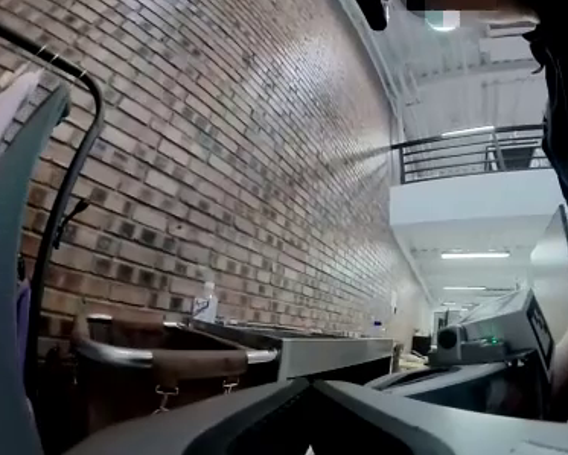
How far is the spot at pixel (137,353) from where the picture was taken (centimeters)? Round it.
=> About 23 centimeters
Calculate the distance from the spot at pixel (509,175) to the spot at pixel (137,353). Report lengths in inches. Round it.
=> About 141 inches
